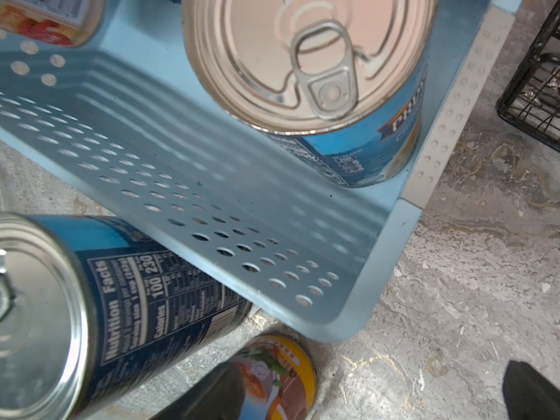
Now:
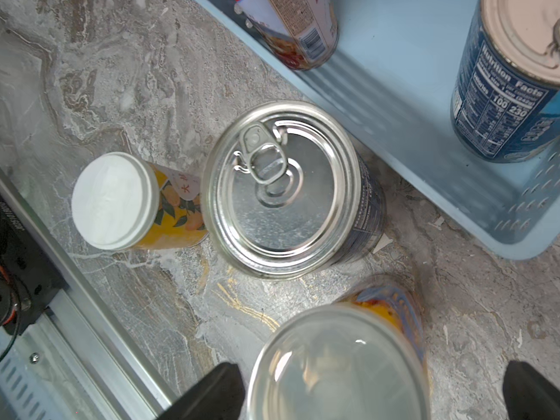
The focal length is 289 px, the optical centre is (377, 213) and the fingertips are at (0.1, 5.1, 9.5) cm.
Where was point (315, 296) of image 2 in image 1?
[195, 381]
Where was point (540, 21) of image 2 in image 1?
[274, 43]
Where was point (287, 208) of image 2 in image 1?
[19, 353]
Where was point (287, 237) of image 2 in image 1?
[25, 393]
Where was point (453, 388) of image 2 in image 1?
out of view
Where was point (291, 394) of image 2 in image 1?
out of view
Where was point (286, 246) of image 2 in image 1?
[26, 405]
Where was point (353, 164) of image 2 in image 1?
[79, 284]
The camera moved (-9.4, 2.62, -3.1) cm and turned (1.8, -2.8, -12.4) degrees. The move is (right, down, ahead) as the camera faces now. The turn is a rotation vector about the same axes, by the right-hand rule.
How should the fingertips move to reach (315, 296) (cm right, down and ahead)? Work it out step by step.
Same point in image 1: (195, 381)
Lens distortion: small
With the camera's turn undone = (195, 381) rotated by (-1.8, 2.8, 12.4) degrees = (179, 346)
Disparity in x = 179 - 315 = -136 px
Pixels from centre = 179 - 377 = -198 px
Depth = (focal length × move right - pixels from centre × move ahead) / disparity = (289 × (-9.4) - (-198) × (-3.1)) / (-136) = (-2716.6 - 613.8) / (-136) = -3330.4 / (-136) = 24.5 cm
Right of the camera ≈ -5.2 cm
Down from the camera ≈ 6.6 cm
From the fingertips = (right, down, depth) - fingertips = (-5.2, 6.6, 24.5) - (0.1, 5.1, 9.5) = (-5.3, 1.5, 15.0) cm
Would closing now pinch that exact spot? no
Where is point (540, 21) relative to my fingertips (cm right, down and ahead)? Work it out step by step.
Same point in image 1: (274, 43)
Lens distortion: small
With the camera's turn undone = (274, 43) rotated by (-1.8, 2.8, 12.4) degrees = (328, 41)
Disparity in x = 328 - 540 = -212 px
Pixels from centre = 328 - 377 = -49 px
Depth = (focal length × move right - pixels from centre × move ahead) / disparity = (289 × (-9.4) - (-49) × (-3.1)) / (-212) = (-2716.6 - 151.9) / (-212) = -2868.5 / (-212) = 13.5 cm
Right of the camera ≈ 7.7 cm
Down from the camera ≈ -8.4 cm
From the fingertips = (right, down, depth) - fingertips = (7.7, -8.4, 13.5) - (0.1, 5.1, 9.5) = (7.6, -13.5, 4.0) cm
Would closing now pinch that exact spot? no
